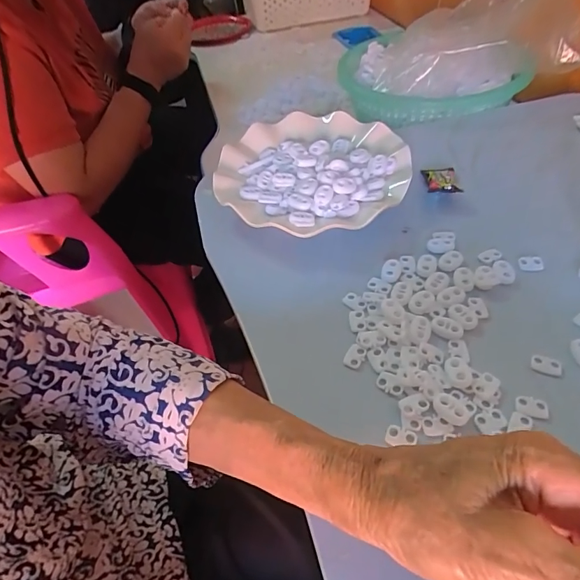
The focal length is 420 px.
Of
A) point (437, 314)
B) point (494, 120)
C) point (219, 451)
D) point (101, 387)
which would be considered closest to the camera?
point (219, 451)

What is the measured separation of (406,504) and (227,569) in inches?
11.51

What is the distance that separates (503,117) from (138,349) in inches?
17.51

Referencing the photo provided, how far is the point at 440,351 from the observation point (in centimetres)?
28.7

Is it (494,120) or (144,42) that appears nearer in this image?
(494,120)

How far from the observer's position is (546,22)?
506 millimetres

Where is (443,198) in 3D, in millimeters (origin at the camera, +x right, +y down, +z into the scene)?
(142, -85, 390)

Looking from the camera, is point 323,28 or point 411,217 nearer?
point 411,217

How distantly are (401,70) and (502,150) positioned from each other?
0.525ft

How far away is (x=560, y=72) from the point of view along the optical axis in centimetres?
46.8

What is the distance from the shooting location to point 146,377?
25.8 cm

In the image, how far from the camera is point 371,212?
0.360 m

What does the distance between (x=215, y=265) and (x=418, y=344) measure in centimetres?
17.9

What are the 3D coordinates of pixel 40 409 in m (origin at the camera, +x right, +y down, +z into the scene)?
(-0.151, 0.073, 0.254)

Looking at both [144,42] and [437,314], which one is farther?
[144,42]

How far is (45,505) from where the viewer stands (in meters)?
0.291

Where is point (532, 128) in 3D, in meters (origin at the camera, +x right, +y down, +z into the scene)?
(0.257, -0.171, 0.445)

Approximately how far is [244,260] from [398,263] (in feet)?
0.418

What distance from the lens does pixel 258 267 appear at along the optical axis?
1.145 ft

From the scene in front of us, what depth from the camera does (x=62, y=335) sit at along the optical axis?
0.256m

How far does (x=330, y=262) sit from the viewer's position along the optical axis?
343 millimetres

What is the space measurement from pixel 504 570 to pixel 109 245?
0.719 metres

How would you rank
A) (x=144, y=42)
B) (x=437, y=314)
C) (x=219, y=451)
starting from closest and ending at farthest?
(x=219, y=451) → (x=437, y=314) → (x=144, y=42)
